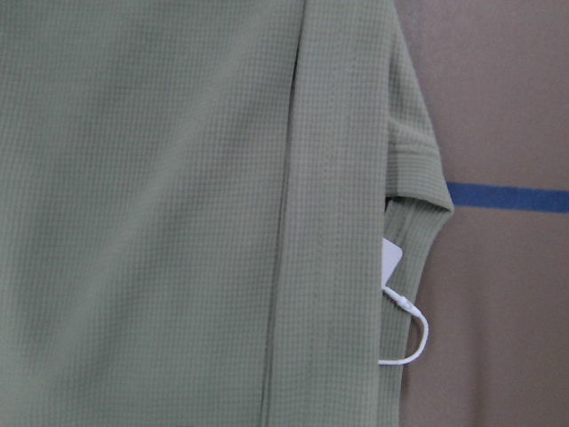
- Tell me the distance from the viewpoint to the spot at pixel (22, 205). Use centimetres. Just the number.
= 16.3
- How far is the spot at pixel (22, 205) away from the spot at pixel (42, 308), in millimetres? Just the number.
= 42
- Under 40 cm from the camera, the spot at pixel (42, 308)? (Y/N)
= Y
